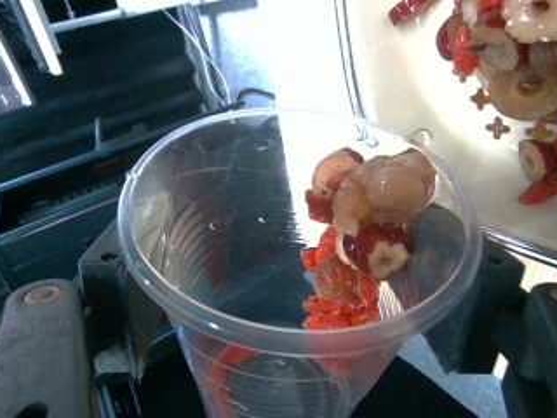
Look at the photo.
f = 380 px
What depth would a depth sensor at the camera report for pixel (143, 136)? -> 53.6 in
Depth ordering question: pixel (42, 103) in front of pixel (556, 138) relative to the camera? Write 1 for yes and 0 for no. -> 0
How much distance separates the camera from pixel (77, 77)? -> 69.5 in
Give the depth of pixel (63, 316) relative to the camera. -> 2.4 in
What is the distance between pixel (63, 316) and pixel (516, 399), measured point to point? -> 3.2 in
Compute the depth of pixel (204, 133) in camera coordinates. -> 4.0 in
dist pixel (204, 133) to pixel (42, 103)? -> 79.5 in
